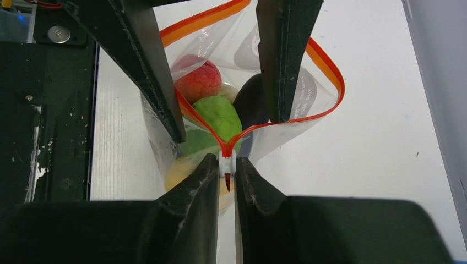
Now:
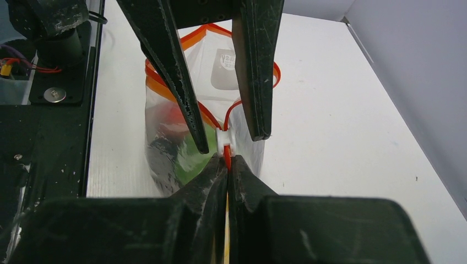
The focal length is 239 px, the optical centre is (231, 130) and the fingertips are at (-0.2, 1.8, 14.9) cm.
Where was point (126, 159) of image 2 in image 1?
[131, 109]
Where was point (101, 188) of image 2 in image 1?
[106, 135]
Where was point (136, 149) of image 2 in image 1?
[139, 102]
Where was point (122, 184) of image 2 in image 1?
[126, 132]
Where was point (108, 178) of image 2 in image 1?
[113, 125]
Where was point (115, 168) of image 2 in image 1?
[120, 116]
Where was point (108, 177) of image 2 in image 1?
[114, 124]
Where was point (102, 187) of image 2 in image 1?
[108, 134]
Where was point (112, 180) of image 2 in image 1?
[117, 127]
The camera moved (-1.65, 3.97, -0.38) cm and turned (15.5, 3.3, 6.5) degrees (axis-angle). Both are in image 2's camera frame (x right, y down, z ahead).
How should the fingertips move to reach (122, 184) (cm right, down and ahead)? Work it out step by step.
Same point in image 1: (126, 132)
Lens distortion: small
Without the rotation = (126, 132) rotated by (-15.5, -3.3, -6.5) degrees = (108, 213)
Disparity in y = 213 - 184 = 29 px
Pixels from centre = 213 - 130 = 83 px
Depth = (focal length * move down - pixels from centre * move ahead) / disparity = (239 * 3.97 - 83 * (-0.38)) / 29 = (948.83 - (-31.54)) / 29 = 980.37 / 29 = 33.8 cm
Right of the camera ~ -15.6 cm
Down from the camera ~ 7.7 cm
Offset = (right, down, depth) - fingertips = (-15.6, 7.7, 33.8) - (-0.2, 1.8, 14.9) = (-15.4, 5.9, 18.9) cm
Is that point where the fingertips would close? no
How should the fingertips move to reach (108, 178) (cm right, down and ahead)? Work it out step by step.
Same point in image 1: (113, 125)
Lens distortion: small
Without the rotation = (113, 125) rotated by (-15.5, -3.3, -6.5) degrees = (94, 207)
Disparity in y = 207 - 178 = 29 px
Pixels from centre = 207 - 130 = 77 px
Depth = (focal length * move down - pixels from centre * move ahead) / disparity = (239 * 3.97 - 77 * (-0.38)) / 29 = (948.83 - (-29.26)) / 29 = 978.09 / 29 = 33.7 cm
Right of the camera ~ -17.6 cm
Down from the camera ~ 6.8 cm
Offset = (right, down, depth) - fingertips = (-17.6, 6.8, 33.7) - (-0.2, 1.8, 14.9) = (-17.4, 5.0, 18.8) cm
Is that point where the fingertips would close? no
